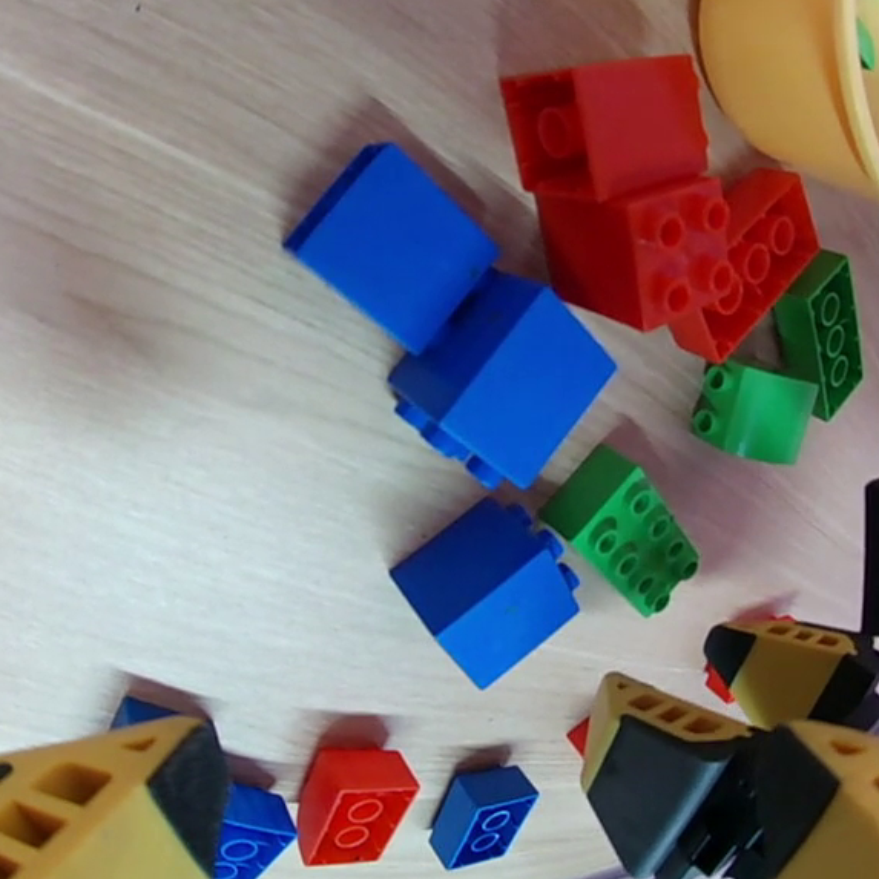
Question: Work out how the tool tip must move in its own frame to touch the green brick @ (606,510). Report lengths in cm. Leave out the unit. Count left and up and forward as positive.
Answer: -3.4, -2.0, 10.5

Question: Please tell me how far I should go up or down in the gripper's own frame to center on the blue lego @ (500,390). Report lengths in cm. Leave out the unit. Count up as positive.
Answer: 3.1

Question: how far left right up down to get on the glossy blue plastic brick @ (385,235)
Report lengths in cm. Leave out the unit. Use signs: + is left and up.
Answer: 2.3, 6.5

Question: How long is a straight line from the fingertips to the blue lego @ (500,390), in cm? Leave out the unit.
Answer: 8.0

